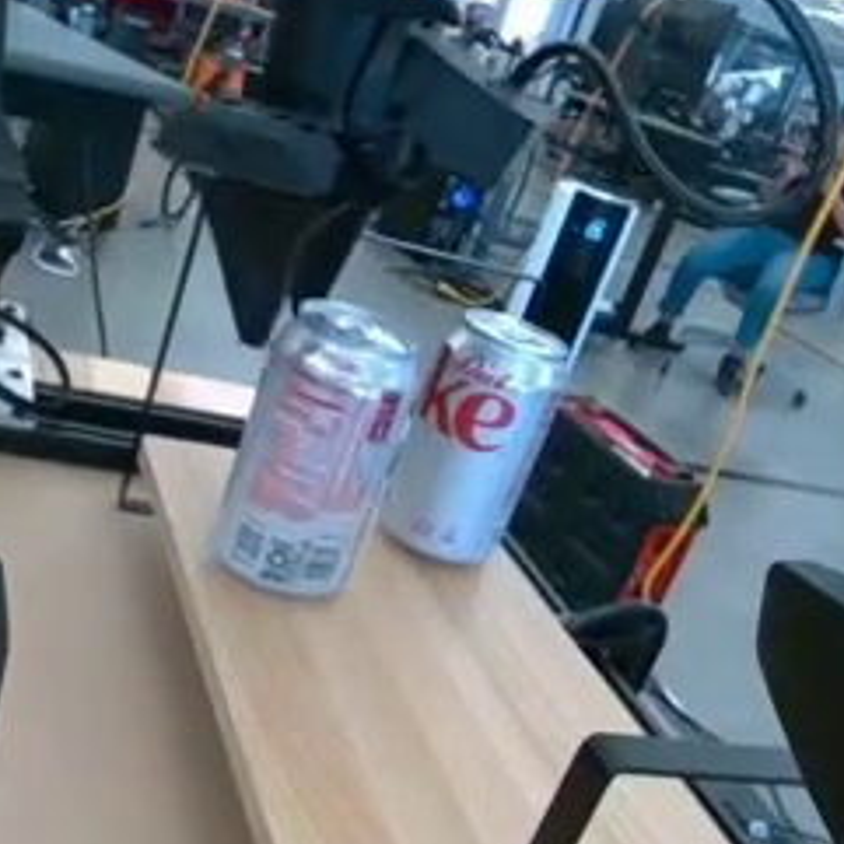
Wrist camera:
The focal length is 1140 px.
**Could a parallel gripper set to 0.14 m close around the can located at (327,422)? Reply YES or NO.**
YES

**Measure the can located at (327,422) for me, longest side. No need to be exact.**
0.13 m

